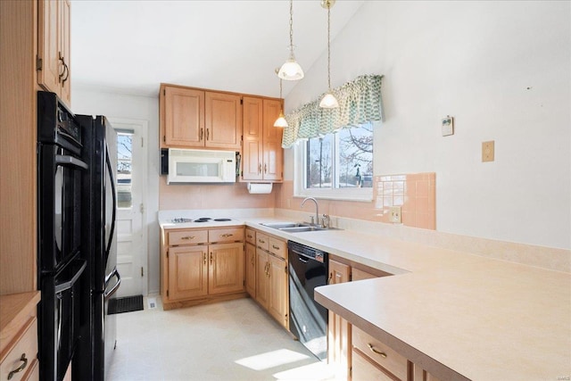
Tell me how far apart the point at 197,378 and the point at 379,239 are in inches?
61.1

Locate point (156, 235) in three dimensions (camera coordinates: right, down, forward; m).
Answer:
(-1.51, 0.52, 3.62)

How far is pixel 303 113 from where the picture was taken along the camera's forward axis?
3.25 m

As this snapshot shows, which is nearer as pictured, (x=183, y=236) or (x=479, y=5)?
(x=479, y=5)

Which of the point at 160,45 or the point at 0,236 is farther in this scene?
the point at 160,45

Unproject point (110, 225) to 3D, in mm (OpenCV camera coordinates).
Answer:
(-1120, 222, 1971)

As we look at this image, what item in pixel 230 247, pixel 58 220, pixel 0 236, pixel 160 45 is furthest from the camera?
pixel 230 247

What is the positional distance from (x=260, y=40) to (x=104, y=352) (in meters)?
2.78

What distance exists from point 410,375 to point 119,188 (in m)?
3.44

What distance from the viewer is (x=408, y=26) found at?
2.14 m

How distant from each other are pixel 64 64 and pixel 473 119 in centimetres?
212

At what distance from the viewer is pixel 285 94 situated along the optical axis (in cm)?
380

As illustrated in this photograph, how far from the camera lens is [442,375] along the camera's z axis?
65cm

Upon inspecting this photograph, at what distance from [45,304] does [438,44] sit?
240 centimetres

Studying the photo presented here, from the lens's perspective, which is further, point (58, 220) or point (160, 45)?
point (160, 45)

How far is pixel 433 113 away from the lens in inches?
77.3

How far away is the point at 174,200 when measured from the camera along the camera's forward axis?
3.64 m

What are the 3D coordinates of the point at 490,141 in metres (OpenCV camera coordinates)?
(1.09, -0.26, 1.64)

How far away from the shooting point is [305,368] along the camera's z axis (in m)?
2.15

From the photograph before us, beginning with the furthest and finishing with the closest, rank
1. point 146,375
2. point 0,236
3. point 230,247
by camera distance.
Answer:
point 230,247 > point 146,375 > point 0,236

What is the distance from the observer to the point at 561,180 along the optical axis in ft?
4.43

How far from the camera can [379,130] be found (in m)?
2.41

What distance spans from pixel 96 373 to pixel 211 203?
2214 mm
